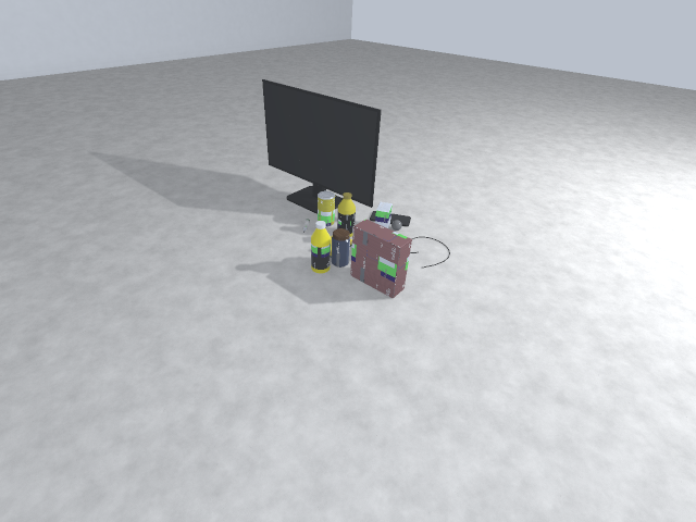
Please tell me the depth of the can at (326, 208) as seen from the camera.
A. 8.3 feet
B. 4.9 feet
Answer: B. 4.9 feet
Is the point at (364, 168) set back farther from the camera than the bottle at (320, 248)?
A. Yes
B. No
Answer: A. Yes
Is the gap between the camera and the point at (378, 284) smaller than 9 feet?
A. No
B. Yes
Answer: B. Yes
